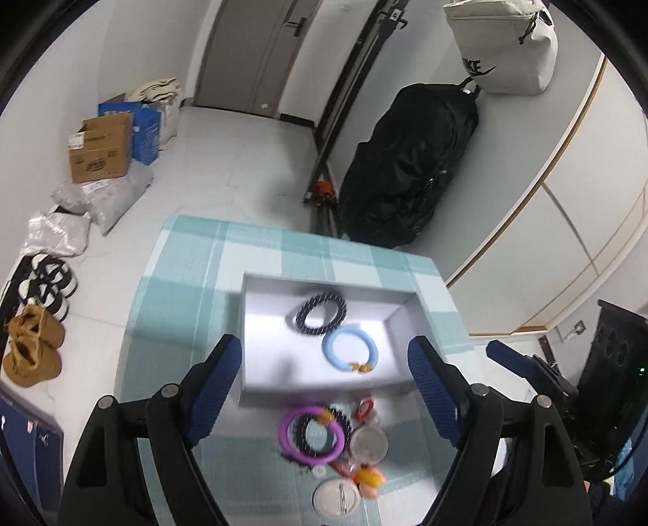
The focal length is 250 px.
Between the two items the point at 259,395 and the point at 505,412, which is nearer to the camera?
the point at 505,412

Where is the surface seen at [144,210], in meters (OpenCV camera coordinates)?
(-0.726, -0.267, 0.796)

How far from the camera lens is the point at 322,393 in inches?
6.46

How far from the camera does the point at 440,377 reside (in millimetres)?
78

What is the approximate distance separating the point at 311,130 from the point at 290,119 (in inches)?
9.08

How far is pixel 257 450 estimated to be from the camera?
0.524ft

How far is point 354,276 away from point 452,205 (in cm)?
33.6

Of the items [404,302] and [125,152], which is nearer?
[404,302]

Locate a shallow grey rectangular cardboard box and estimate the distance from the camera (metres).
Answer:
(279, 376), 0.210 metres

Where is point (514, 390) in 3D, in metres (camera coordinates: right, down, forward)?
(0.982, 0.590, 0.898)

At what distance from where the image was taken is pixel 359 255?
373 millimetres

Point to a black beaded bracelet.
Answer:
(320, 313)

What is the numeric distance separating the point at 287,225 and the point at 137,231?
2.051ft

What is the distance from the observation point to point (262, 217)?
1024 mm

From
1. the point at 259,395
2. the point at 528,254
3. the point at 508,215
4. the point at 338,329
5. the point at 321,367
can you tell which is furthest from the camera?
the point at 528,254

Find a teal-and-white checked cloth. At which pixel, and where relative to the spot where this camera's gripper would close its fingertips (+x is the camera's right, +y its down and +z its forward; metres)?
(178,299), offset (-0.145, -0.011, 0.089)

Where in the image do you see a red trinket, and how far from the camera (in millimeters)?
(364, 406), 205 millimeters

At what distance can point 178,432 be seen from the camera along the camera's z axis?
0.051m

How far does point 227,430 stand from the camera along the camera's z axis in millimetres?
162

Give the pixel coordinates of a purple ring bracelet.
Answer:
(312, 435)

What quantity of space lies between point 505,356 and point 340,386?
0.157 meters

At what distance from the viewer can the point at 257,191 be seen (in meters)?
1.137
